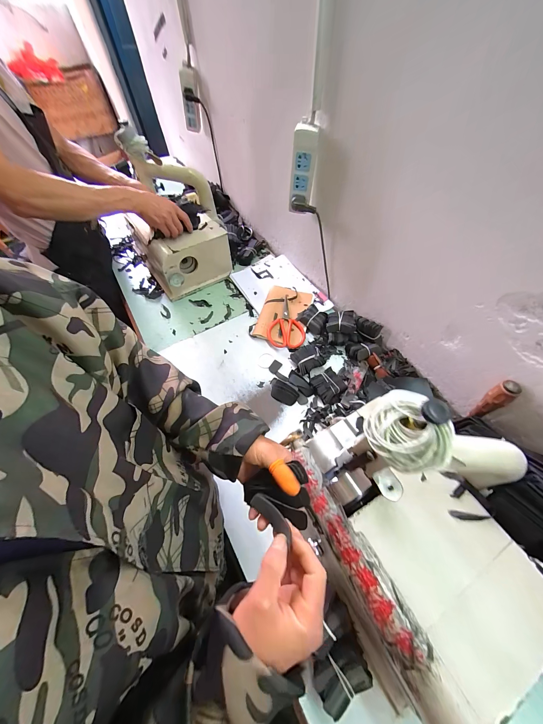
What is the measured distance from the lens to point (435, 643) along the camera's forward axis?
0.286 metres

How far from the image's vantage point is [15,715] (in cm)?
12.6

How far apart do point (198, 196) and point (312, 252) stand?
0.420 metres

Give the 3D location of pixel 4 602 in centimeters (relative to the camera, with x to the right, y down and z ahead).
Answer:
(-14.8, 13.4, 13.8)

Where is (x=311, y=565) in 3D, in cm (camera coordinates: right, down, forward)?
(3.8, 19.5, 23.9)

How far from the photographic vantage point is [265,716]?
0.186 meters

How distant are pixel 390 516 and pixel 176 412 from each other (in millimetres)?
341

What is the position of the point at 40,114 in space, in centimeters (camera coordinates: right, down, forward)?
(-56.7, -60.7, 61.0)

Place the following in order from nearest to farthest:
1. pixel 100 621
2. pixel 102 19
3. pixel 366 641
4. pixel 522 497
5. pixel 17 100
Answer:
pixel 100 621 < pixel 522 497 < pixel 366 641 < pixel 17 100 < pixel 102 19

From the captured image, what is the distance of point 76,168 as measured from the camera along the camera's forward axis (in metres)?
0.677

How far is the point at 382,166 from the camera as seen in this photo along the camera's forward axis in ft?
1.467

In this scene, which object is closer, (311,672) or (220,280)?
(311,672)

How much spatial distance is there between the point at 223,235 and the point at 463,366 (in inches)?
27.28

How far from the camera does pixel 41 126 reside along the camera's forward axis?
62.5cm

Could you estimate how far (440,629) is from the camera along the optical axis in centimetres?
29.1

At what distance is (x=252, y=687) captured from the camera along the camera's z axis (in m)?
0.186

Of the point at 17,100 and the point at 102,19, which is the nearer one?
the point at 17,100

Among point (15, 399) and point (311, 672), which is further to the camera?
point (311, 672)

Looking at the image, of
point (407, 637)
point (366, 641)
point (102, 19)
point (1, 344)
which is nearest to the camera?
point (1, 344)

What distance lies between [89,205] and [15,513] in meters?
0.651

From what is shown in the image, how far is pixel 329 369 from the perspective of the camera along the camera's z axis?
620mm

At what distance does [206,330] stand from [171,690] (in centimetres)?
63.7

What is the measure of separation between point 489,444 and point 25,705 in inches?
16.92
